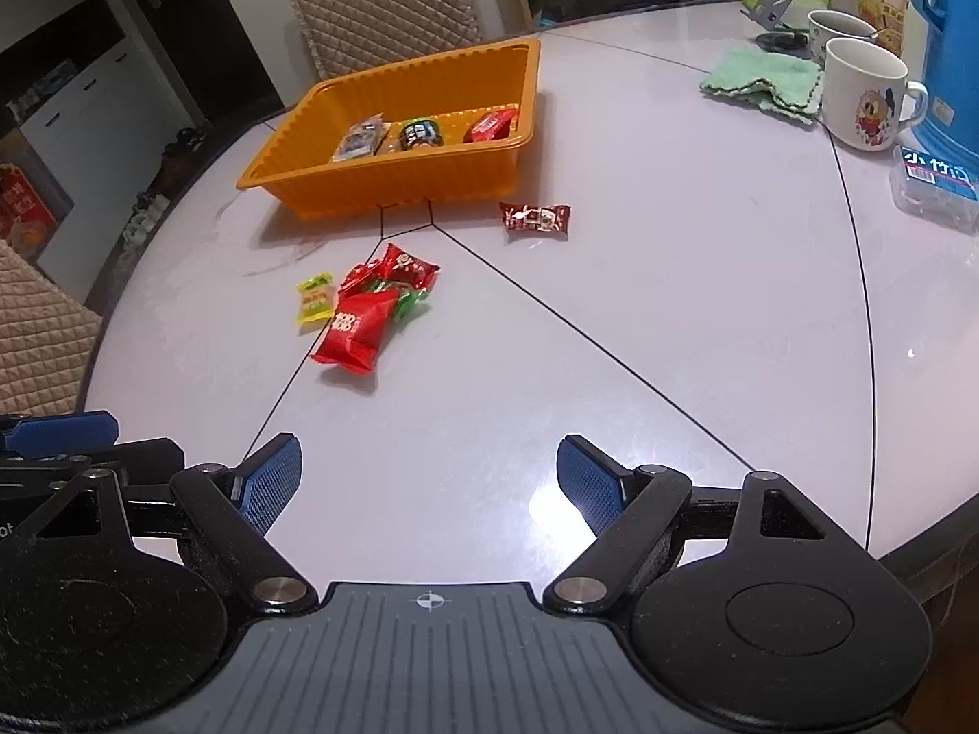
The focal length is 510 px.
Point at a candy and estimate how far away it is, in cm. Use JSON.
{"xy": [520, 218], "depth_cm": 37.4}
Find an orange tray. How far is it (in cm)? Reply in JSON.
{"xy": [451, 88], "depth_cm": 52.5}
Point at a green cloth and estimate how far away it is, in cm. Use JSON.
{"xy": [775, 82], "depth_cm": 37.7}
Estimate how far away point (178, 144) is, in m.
2.785
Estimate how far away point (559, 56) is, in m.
0.579
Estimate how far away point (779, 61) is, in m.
0.401
